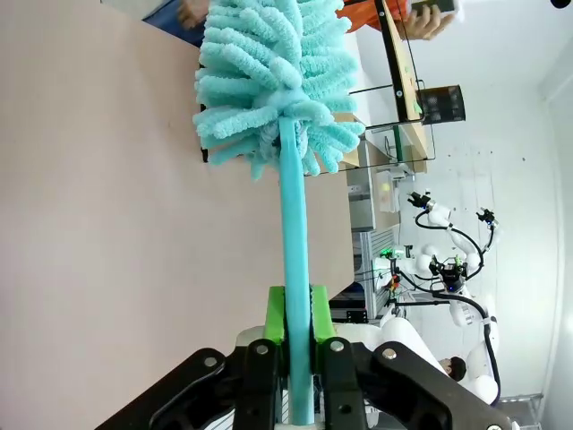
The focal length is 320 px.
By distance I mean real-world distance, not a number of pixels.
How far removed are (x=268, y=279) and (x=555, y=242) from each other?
369.3 cm

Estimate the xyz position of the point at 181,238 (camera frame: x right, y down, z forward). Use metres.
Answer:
(-0.164, 0.029, 0.483)

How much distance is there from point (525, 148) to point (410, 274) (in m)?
2.298

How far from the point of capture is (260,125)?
0.137m

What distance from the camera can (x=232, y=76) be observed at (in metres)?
0.141

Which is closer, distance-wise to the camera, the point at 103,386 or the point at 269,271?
the point at 103,386

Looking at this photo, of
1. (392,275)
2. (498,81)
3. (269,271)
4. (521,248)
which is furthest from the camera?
(521,248)

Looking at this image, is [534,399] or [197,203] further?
[534,399]

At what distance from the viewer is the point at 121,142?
39.1cm

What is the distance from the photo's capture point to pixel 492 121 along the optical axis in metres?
3.060

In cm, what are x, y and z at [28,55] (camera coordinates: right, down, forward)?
(-30.4, -19.2, 25.6)

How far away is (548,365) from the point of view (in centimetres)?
273.7

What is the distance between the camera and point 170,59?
0.474 metres

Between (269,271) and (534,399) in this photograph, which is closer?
(269,271)

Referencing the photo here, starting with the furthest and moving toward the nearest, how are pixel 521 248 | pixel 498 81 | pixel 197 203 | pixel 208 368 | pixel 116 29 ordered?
pixel 521 248, pixel 498 81, pixel 197 203, pixel 116 29, pixel 208 368

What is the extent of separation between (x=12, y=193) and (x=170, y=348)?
308mm

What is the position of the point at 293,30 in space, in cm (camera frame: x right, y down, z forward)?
(0.3, -8.6, 13.0)

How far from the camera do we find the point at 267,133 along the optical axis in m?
0.142

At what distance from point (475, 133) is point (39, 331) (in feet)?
12.934

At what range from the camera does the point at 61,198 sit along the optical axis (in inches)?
12.24

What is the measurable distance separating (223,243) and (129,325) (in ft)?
0.779

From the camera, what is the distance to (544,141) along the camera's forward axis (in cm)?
274.4
